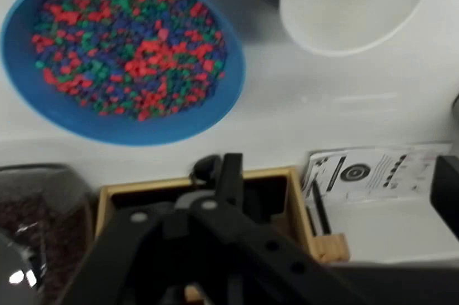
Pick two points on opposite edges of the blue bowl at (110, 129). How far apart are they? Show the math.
Physical size ≈ 17.2 cm
Opposite edges: (6, 16), (239, 94)
Size in pixels = √((239 - 6)² + (94 - 16)²) = 246 px
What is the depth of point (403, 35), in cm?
40.6
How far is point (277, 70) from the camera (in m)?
0.416
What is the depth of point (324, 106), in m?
0.468
